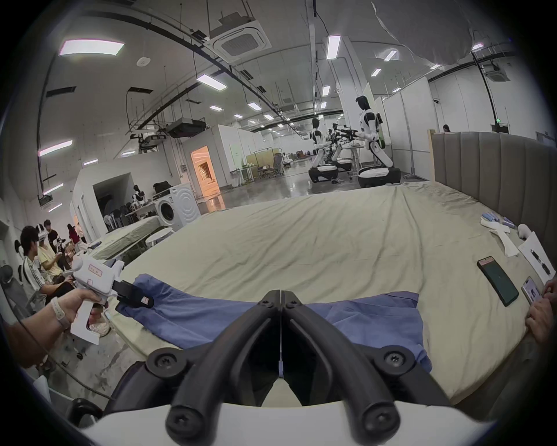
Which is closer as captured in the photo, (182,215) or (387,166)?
(387,166)

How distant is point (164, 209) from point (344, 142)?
4.97 meters

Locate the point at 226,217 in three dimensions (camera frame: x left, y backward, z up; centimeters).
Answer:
(37.1, -114.1, 4.4)

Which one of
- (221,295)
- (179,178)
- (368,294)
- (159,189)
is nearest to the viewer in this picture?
(368,294)

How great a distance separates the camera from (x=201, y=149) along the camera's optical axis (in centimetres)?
706.2

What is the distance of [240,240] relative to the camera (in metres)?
0.70

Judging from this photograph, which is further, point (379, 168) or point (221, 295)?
point (379, 168)

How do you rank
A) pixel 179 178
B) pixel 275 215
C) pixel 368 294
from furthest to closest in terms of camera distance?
pixel 179 178 > pixel 275 215 > pixel 368 294

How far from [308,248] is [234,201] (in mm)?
4336

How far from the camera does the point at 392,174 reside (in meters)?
2.10

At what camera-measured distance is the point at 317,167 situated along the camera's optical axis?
12.711ft

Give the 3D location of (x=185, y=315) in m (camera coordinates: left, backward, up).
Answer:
(0.216, -0.307, -0.215)

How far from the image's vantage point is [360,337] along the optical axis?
20.0cm

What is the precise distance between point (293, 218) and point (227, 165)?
719.1 centimetres

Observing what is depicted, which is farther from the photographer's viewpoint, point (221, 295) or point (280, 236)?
point (280, 236)

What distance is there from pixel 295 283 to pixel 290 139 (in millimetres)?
7855

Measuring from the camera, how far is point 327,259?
1.442ft

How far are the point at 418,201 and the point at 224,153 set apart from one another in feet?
24.91

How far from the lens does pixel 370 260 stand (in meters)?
0.38

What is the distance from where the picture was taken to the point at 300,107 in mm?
6896

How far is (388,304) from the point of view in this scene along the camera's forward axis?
22.7 centimetres

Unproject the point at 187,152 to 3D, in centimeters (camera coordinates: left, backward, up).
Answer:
(462.3, -710.6, 357.9)

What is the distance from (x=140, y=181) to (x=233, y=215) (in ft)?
23.36
